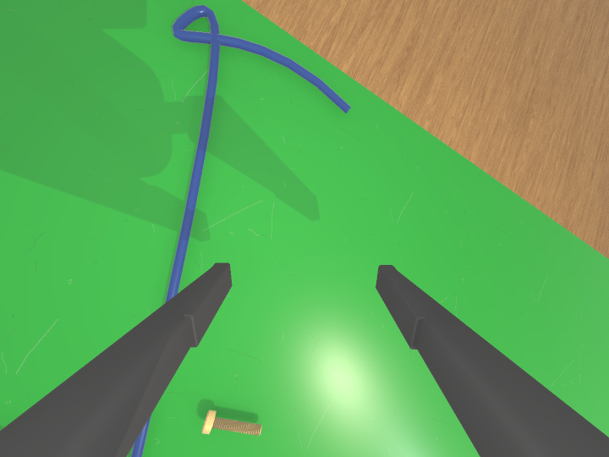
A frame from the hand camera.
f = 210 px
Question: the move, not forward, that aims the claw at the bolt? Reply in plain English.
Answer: Roughly 5.0 cm to the left and 10.6 cm down.

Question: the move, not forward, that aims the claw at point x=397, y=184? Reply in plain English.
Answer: Roughly 8.3 cm to the right and 4.1 cm up.

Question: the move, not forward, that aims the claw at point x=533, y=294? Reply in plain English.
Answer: Roughly 24.3 cm to the right and 7.3 cm down.

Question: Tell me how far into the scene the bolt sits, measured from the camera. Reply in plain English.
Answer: Looks like 13.9 cm.

